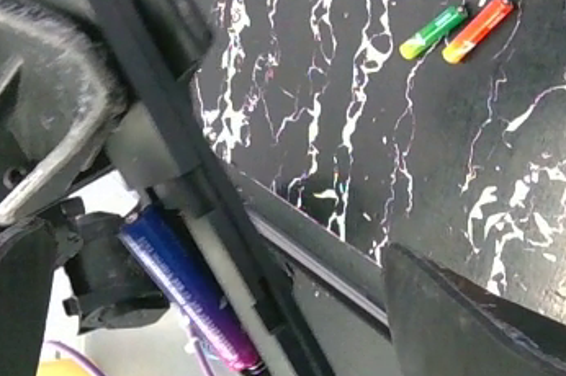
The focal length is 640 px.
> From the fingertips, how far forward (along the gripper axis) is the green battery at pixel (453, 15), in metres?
0.208
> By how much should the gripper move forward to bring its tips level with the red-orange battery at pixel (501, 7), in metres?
0.192
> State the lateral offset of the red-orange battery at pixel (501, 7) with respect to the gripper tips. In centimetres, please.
right by 14.4
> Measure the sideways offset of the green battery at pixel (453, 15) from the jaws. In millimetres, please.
right by 128
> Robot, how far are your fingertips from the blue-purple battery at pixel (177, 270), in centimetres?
1.2
